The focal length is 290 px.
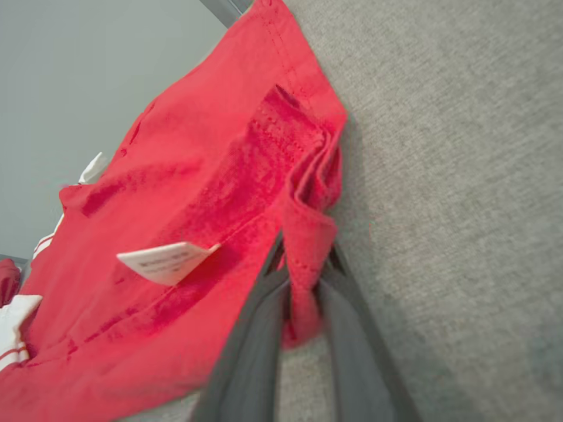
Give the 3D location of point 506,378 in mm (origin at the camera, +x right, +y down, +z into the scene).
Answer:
(55, 41, 66)

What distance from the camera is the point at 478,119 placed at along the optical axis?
0.09 meters

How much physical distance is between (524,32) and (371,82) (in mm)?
52

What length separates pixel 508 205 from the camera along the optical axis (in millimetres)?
75

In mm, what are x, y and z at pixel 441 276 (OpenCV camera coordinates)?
(46, 19, 80)

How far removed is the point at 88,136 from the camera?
0.65 m

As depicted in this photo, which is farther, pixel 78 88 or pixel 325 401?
pixel 78 88

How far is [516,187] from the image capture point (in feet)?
0.25

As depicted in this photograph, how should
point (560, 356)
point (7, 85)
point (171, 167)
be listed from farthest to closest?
1. point (7, 85)
2. point (171, 167)
3. point (560, 356)

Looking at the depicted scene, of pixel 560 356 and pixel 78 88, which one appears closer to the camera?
pixel 560 356

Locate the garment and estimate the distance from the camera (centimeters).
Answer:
(247, 176), 12.5 centimeters

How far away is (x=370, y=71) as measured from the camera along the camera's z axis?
12.0cm

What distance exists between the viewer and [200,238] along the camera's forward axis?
0.435ft

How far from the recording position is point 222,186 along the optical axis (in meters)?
0.13

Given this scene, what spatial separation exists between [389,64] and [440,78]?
0.97 inches

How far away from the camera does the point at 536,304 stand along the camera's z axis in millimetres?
66

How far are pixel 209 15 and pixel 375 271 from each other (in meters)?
0.60

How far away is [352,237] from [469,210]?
36mm
